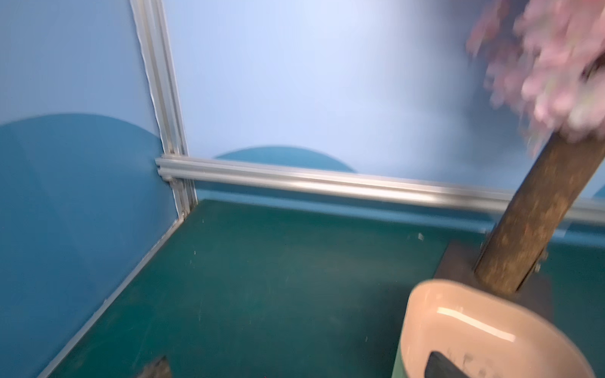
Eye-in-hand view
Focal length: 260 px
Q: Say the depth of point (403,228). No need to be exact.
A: Approximately 461mm.
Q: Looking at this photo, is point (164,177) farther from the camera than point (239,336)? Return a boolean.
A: True
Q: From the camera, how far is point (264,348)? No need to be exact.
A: Point (264,348) sits about 262mm away.
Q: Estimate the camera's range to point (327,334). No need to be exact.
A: 279mm.
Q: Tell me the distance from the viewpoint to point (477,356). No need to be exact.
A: The camera is 232mm from point (477,356).
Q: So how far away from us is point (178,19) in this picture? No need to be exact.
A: Somewhere near 412mm.
